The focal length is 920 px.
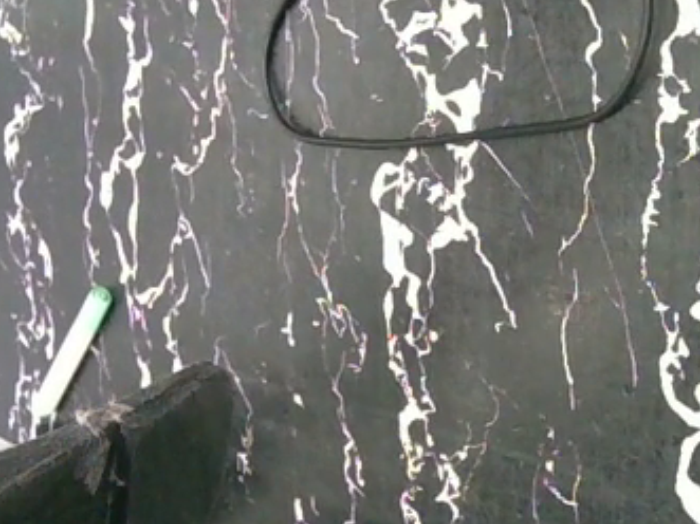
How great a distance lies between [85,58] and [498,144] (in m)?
0.289

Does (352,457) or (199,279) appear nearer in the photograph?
(352,457)

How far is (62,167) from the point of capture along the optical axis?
582 millimetres

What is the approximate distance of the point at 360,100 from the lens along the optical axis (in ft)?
1.302

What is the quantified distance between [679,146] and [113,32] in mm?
337

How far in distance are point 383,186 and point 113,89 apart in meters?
0.204

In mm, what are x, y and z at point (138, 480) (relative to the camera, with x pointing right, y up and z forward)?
(-26, -27, 121)

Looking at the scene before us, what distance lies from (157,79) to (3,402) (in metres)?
0.302

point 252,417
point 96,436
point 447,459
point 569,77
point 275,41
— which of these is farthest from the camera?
point 252,417

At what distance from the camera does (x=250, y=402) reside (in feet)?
1.590

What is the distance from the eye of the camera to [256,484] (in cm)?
49.1

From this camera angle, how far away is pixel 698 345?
29.8 cm

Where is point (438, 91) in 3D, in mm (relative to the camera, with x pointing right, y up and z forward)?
(36, 67, 365)

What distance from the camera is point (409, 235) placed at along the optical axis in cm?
38.8

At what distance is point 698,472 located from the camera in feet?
0.996

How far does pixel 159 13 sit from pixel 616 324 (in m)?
0.293

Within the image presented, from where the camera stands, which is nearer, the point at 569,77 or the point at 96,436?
the point at 96,436

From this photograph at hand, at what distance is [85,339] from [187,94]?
0.180 metres

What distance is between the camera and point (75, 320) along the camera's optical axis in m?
0.599

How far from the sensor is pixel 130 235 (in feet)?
1.769

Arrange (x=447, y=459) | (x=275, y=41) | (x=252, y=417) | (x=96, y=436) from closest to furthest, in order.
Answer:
1. (x=96, y=436)
2. (x=447, y=459)
3. (x=275, y=41)
4. (x=252, y=417)

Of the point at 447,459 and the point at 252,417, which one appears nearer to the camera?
the point at 447,459

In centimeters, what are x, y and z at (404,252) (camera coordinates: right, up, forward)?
(2.4, 0.4, 39.1)
